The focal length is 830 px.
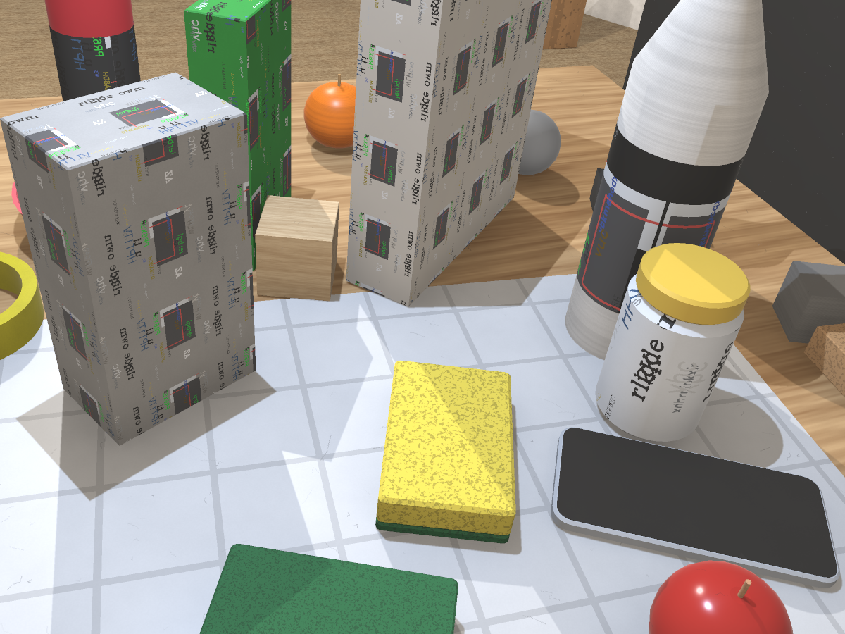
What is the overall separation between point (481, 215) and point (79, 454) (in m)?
0.34

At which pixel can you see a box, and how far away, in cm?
(140, 245), 39.8 cm

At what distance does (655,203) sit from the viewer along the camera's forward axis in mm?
479

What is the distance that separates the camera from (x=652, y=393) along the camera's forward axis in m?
0.47

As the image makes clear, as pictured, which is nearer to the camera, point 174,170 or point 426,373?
point 174,170

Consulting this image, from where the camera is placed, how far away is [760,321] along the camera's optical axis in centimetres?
60.9

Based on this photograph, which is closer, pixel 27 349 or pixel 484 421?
pixel 484 421

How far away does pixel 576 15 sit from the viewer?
307.4 cm

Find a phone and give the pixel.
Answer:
[693,506]

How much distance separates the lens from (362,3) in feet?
1.55

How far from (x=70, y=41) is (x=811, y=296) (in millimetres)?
557

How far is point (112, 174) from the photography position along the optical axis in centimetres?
36.7

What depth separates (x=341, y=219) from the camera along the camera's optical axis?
2.167 ft

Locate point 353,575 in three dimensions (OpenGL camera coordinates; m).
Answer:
(-0.031, -0.118, -0.379)

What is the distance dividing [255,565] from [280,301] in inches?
9.02

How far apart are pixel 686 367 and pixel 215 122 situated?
0.913ft

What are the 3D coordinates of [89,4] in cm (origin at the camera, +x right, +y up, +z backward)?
(-23.7, 22.2, -59.0)

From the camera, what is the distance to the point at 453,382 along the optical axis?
0.49m

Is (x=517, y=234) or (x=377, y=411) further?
(x=517, y=234)
